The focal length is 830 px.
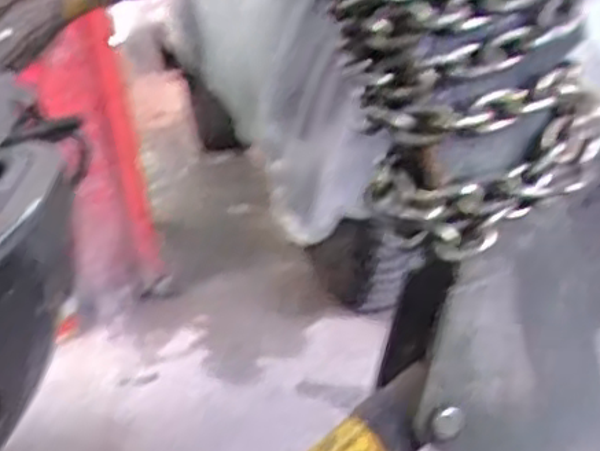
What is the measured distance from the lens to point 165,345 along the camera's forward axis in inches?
80.64

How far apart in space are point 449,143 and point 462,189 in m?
0.035

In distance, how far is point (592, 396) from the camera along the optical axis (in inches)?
28.63

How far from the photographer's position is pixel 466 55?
0.612 m

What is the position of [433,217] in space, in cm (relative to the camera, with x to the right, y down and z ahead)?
(10.0, -0.6, 61.9)

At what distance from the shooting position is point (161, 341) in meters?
2.052

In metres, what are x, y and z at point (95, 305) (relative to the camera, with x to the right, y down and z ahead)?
(-0.562, 0.220, 2.289)

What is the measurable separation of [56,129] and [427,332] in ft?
2.021

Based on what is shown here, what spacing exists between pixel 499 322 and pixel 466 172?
126mm

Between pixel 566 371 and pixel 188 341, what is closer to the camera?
pixel 566 371

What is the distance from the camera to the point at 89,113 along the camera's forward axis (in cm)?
213.8

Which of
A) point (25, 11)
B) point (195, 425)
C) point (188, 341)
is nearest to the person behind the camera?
point (25, 11)

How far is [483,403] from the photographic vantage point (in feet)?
2.139

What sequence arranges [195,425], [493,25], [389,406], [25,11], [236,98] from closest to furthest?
[25,11], [493,25], [389,406], [195,425], [236,98]

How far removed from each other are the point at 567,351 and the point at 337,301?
1428mm

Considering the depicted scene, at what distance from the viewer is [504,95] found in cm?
61.6

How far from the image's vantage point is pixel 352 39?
2.038 ft

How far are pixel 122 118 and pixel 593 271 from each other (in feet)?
5.512

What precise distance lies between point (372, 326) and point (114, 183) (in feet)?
2.608

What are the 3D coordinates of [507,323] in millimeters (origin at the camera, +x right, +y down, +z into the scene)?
(167, 79, 670)

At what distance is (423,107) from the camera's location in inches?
23.97
